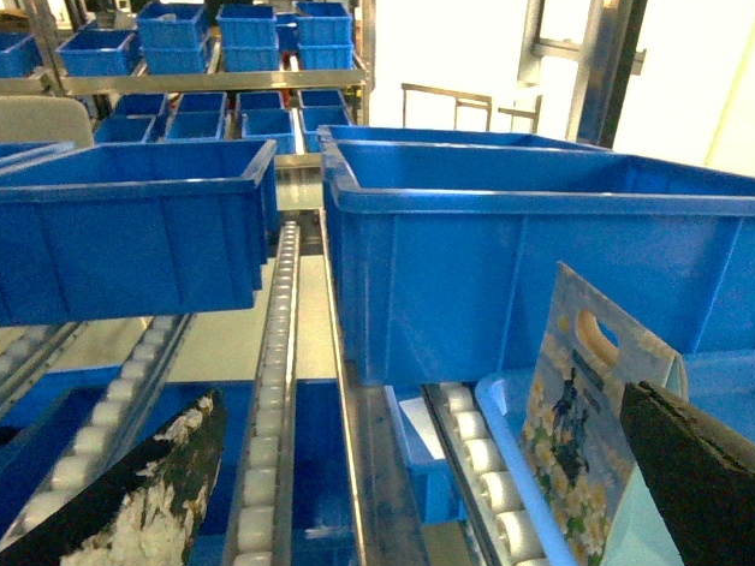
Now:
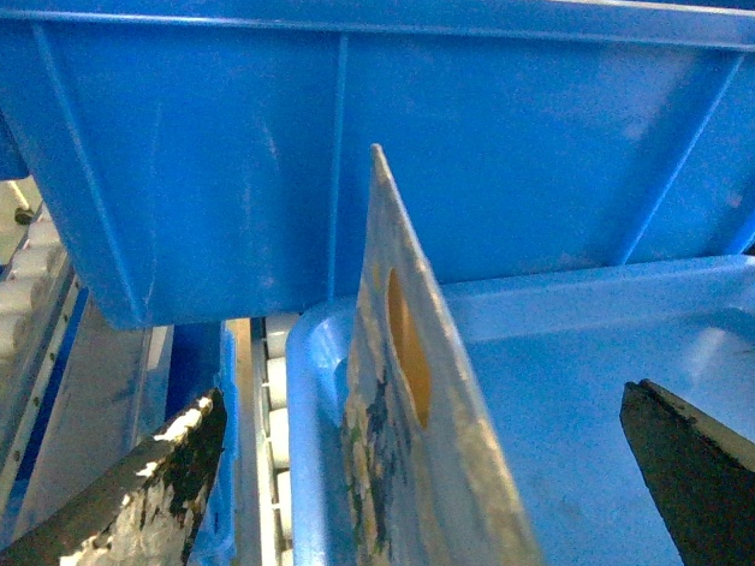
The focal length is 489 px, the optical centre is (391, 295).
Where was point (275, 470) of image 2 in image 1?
[479, 474]
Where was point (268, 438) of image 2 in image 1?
[467, 457]
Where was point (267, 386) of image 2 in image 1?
[457, 430]
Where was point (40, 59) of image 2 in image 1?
[391, 235]
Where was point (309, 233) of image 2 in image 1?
[492, 325]
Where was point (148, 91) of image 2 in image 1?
[429, 248]
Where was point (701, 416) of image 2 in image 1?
on the gripper
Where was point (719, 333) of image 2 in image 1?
out of view
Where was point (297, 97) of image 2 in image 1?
[497, 249]
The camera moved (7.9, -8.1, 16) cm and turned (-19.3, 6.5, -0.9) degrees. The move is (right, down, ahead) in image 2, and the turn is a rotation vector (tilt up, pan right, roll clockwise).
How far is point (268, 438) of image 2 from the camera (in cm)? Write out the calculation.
Match in image 1: (467, 457)
Lens distortion: small
Without the rotation = (467, 457) rotated by (19.3, -6.5, 0.9) degrees = (407, 286)
Disparity in y = 286 − 438 = -152 px
Pixels from centre = 286 − 295 = -9 px
Depth = (focal length × move down − pixels from centre × move ahead) / disparity = (489 × (-8.1) − (-9) × 16) / (-152) = (-3960.9 − (-144)) / (-152) = -3816.9 / (-152) = 25.1 cm
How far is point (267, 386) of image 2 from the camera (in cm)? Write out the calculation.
Match in image 1: (457, 430)
Lens distortion: small
Without the rotation = (457, 430) rotated by (19.3, -6.5, 0.9) degrees = (399, 262)
Disparity in x = 399 − 267 = 132 px
Pixels from centre = 399 − 391 = 8 px
Depth = (focal length × move right − pixels from centre × move ahead) / disparity = (489 × 7.9 − 8 × 16) / 132 = (3863.1 − 128) / 132 = 3735.1 / 132 = 28.3 cm
